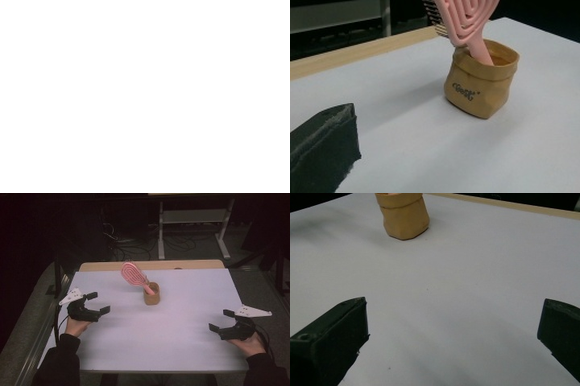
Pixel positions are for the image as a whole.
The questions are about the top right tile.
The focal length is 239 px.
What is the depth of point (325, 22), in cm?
156.1
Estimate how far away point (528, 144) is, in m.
0.28
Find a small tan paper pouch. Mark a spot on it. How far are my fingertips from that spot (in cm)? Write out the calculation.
Where the fingertips would meet: at (472, 112), depth ≈ 11.4 cm
Small tan paper pouch: at (481, 81), depth ≈ 27.1 cm
Forward = object depth - fingertip depth = 27.1 - 11.4 = 15.7 cm
Right of the fingertips ≈ 2.3 cm
Down from the fingertips ≈ -2.4 cm
Straight-line distance = √(forward² + right² + down²) = √(15.7² + 2.3² + (-2.4)²) = 16.0 cm
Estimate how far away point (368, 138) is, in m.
0.26
